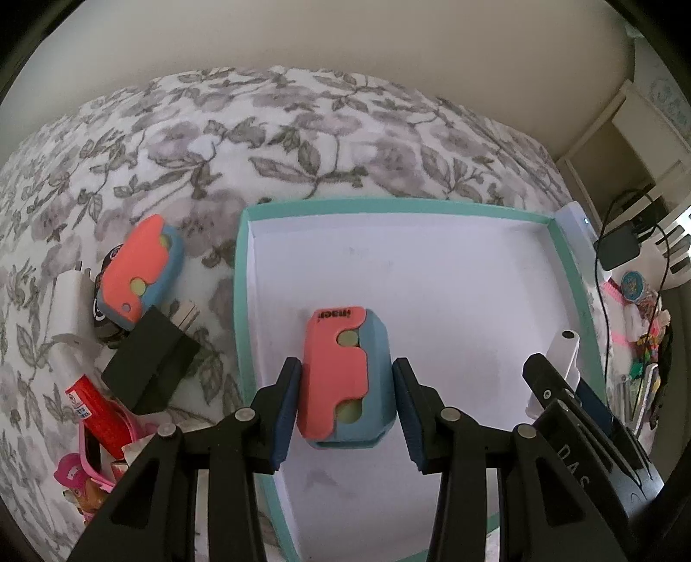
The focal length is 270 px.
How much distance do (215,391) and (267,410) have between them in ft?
0.236

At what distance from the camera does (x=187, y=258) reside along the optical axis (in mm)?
156

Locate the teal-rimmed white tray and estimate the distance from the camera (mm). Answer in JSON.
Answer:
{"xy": [388, 206], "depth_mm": 166}

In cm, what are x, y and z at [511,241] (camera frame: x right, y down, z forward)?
(15.9, -5.3, 21.2)

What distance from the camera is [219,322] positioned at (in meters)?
0.147

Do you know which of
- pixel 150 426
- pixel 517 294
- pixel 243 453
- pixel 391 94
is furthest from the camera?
pixel 391 94

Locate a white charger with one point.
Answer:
[68,298]

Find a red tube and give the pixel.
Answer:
[92, 411]

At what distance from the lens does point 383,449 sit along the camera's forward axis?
0.137 meters

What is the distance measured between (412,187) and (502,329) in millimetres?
140

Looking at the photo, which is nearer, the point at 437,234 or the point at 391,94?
the point at 437,234

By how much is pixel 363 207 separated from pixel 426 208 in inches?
1.86

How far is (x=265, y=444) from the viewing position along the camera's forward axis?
69mm

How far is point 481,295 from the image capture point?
18.5cm

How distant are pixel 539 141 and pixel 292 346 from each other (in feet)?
1.948

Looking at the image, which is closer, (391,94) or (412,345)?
(412,345)

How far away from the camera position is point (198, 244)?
0.525 ft

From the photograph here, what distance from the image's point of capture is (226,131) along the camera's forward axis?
199 mm

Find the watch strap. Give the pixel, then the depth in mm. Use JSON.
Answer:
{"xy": [561, 350], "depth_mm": 120}

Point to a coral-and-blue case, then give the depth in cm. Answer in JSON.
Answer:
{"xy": [345, 376], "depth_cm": 10.7}

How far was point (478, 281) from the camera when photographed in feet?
0.617

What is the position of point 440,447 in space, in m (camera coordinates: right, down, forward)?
(0.029, 0.045, 0.067)

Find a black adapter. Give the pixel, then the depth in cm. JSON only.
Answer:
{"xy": [148, 363], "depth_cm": 9.8}
